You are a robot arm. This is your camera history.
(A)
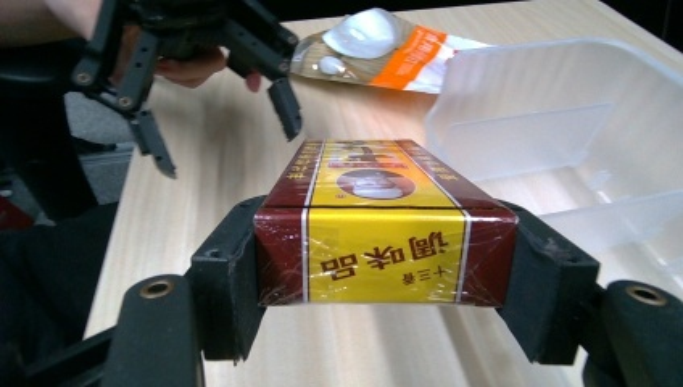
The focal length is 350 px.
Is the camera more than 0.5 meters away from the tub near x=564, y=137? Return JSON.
{"answer": false}
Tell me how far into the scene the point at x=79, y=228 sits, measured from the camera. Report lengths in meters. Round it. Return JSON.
{"answer_m": 0.33}
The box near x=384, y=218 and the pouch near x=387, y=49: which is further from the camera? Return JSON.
{"answer": "pouch"}
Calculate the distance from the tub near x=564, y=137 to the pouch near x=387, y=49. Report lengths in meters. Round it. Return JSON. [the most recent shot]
{"answer_m": 0.20}
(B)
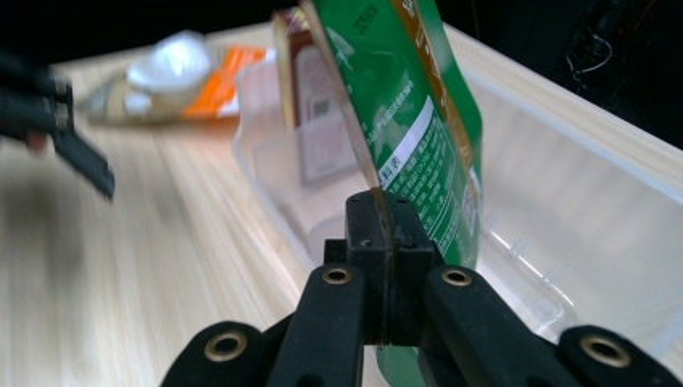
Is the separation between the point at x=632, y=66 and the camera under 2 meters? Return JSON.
{"answer": true}
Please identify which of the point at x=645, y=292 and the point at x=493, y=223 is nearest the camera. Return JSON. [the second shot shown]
{"answer": "point at x=645, y=292"}
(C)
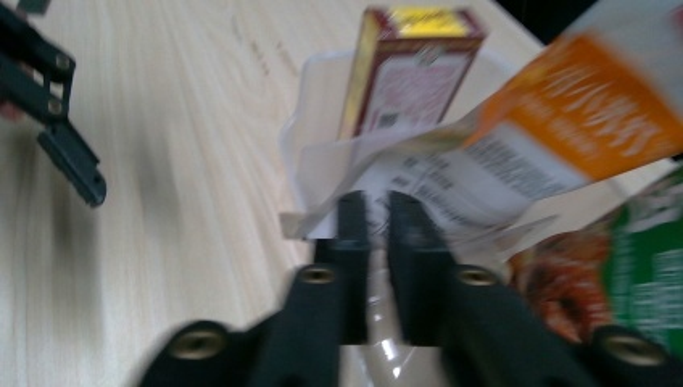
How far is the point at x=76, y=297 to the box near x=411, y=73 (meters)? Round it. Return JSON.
{"answer_m": 0.22}
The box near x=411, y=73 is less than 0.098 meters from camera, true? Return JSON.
{"answer": false}
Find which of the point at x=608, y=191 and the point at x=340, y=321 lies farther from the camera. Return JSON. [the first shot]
{"answer": "point at x=608, y=191"}
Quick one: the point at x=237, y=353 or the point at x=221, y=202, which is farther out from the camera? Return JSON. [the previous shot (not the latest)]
{"answer": "point at x=221, y=202"}
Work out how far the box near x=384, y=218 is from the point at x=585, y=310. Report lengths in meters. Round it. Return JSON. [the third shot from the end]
{"answer_m": 0.04}
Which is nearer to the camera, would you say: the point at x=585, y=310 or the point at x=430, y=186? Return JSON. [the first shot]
{"answer": "point at x=585, y=310"}
